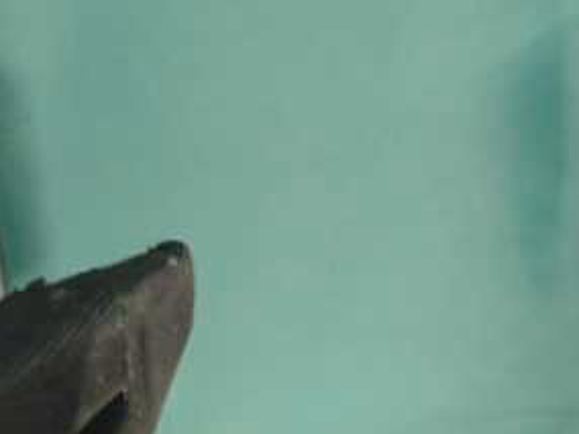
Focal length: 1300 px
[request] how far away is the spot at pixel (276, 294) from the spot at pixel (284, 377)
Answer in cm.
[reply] 3.3 centimetres
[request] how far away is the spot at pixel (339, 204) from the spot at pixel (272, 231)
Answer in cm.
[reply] 2.3 centimetres
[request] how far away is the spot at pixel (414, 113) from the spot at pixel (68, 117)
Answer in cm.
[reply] 10.5 centimetres
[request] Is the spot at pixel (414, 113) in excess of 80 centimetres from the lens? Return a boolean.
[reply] false
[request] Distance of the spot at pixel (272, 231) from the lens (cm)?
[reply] 41.5 centimetres
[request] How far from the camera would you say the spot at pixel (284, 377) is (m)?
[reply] 0.440 metres
